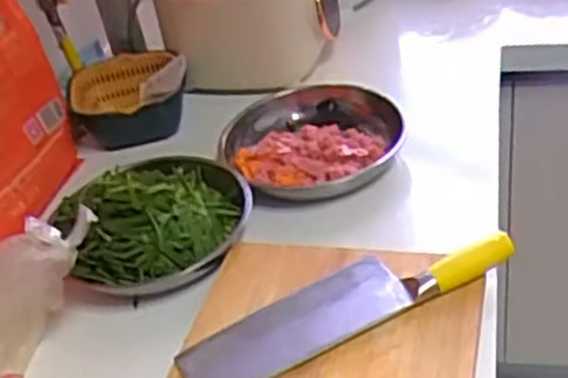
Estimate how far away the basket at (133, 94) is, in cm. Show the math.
Endpoints: (66, 100), (182, 100)
Actual span: about 15.3 cm
Span in pixels = 182 - 66 = 116 px
Focal length: about 770 px
Distance = focal length * actual span / span in pixels = 770 * 15.3 / 116 = 101.6 cm
